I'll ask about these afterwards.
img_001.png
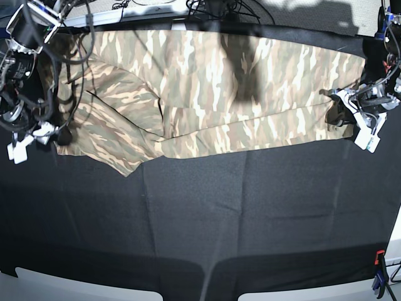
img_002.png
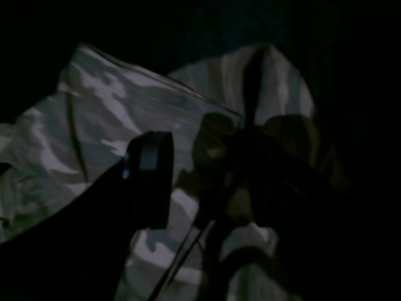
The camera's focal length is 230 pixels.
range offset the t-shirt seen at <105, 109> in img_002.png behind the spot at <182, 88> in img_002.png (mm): 24
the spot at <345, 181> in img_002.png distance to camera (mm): 124
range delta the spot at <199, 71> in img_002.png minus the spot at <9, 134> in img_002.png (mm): -64
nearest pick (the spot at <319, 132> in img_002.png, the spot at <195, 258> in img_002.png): spot at <319, 132> in img_002.png
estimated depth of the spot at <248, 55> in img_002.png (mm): 138
